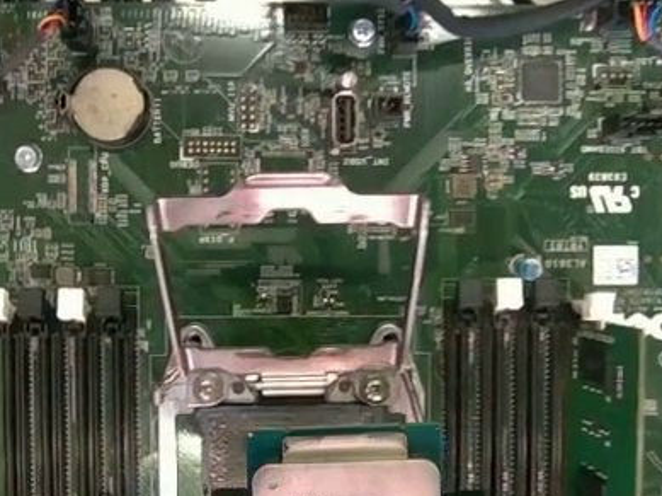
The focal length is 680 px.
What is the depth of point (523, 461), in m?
0.192
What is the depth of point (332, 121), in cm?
18.4
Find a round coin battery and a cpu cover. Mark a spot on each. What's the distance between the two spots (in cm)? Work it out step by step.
Round coin battery: at (108, 103), depth ≈ 18.5 cm
Cpu cover: at (288, 191), depth ≈ 19.2 cm
Offset across the image ≈ 5.5 cm
Depth offset = 19.2 − 18.5 = 0.7 cm
Distance = √(offset across the image² + depth offset²) = √(5.5² + 0.7²) = 5.5 cm
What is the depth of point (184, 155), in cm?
19.2
